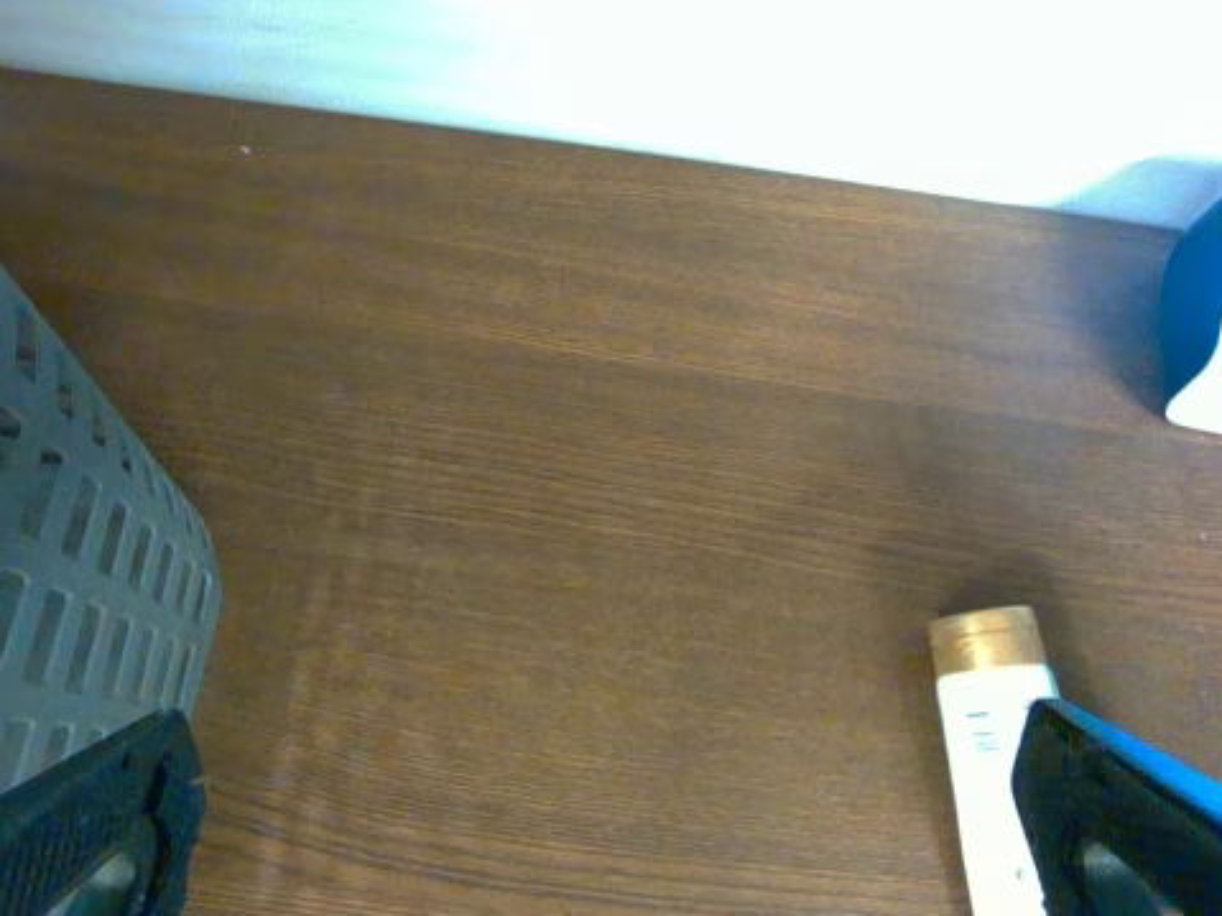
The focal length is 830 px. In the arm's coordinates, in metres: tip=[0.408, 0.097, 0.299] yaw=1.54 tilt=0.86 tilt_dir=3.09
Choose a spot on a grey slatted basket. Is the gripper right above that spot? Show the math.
Grey slatted basket: at (8, 580)
Where the gripper would land: (587, 797)
Gap right in the picture ≈ -0.159 m
Gap up in the picture ≈ 0.049 m
Picture right, in the arm's axes = (cos(yaw), sin(yaw)) = (cos(1.54), sin(1.54)) = (0.031, 1.000)
Picture up, in the arm's axes = (-sin(yaw), cos(yaw)) = (-1.000, 0.031)
Move = gap right × picture right + gap up × picture up = -0.159 × (0.031, 1.000) + 0.049 × (-1.000, 0.031) = (-0.054, -0.157) m
New position = tip + move = (0.408, 0.097) + (-0.054, -0.157) = (0.354, -0.060) m
Distance to move = √((-0.054)² + (-0.157)²) = 0.166 m
Lined up (within 0.02 m)? 0.166 ≥ 0.02, so no
